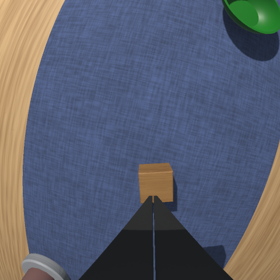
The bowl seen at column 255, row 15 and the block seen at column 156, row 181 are 24.8 cm apart.
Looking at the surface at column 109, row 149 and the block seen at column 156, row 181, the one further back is the surface at column 109, row 149.
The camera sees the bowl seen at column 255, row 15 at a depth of 16.2 cm.
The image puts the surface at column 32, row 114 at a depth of 19.3 cm.
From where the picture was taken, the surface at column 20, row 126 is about 19.6 cm away.
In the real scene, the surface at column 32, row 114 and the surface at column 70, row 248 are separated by 19.4 cm, point to point.
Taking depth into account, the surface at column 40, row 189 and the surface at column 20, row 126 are 8.6 cm apart.
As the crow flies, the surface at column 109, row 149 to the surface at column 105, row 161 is 1.5 cm.
